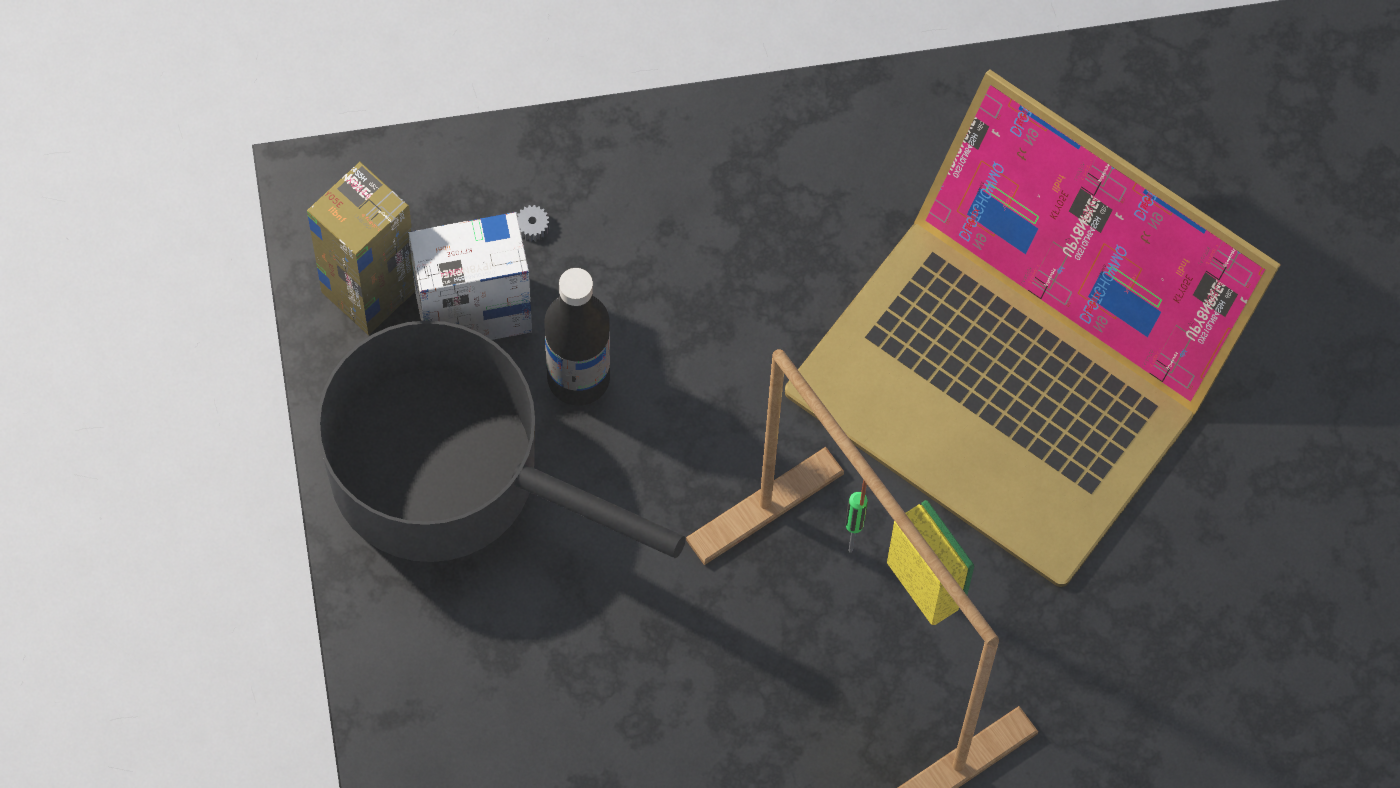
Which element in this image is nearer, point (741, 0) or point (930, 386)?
point (930, 386)

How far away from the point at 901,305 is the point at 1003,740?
1.440 ft

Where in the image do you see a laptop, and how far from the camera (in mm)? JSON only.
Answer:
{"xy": [1037, 333], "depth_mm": 3998}

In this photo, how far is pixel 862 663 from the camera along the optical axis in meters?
3.891

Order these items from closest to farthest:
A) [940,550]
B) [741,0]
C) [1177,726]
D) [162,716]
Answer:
[940,550] < [1177,726] < [162,716] < [741,0]

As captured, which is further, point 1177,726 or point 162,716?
point 162,716

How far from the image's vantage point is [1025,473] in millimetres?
3948

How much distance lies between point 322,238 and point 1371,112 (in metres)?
1.040

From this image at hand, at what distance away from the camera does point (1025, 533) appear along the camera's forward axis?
12.883ft

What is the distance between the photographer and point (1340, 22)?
4.135 meters

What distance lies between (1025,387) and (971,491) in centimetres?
11.8

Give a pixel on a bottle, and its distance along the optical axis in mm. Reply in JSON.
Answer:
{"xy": [577, 341], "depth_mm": 3838}

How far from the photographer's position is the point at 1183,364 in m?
3.949

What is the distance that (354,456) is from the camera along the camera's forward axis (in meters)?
3.952

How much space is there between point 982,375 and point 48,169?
4.928 ft

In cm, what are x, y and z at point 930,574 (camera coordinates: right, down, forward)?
(19.4, 15.2, 353.9)

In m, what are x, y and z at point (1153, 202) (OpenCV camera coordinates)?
(0.419, -0.177, 3.873)

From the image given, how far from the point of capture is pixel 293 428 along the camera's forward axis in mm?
3965

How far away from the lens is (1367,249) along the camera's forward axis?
404.9 centimetres
